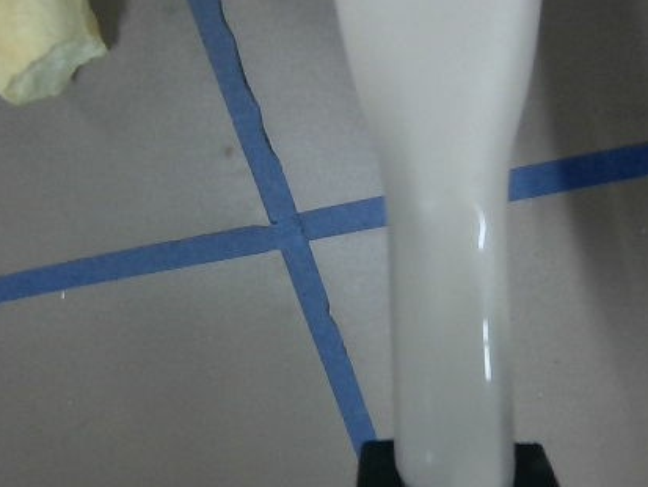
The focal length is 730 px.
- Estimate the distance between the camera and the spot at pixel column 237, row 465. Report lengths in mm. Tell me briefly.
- 284 mm, roughly.
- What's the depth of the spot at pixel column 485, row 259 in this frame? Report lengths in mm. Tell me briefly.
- Looks like 125 mm.
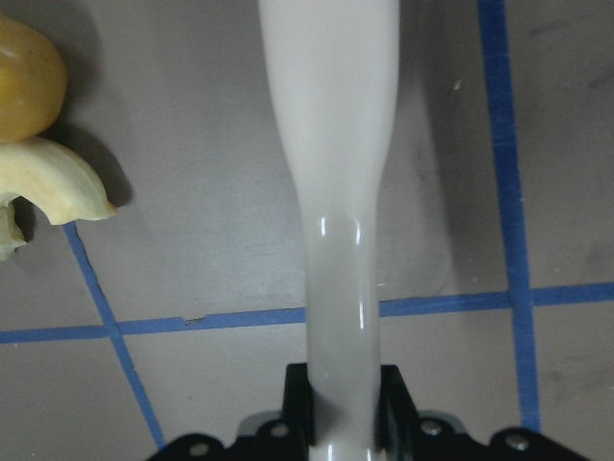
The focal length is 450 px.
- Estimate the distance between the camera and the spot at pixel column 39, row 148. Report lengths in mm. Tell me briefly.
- 224 mm, roughly.
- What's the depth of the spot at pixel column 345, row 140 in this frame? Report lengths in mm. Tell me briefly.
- Looks like 119 mm.
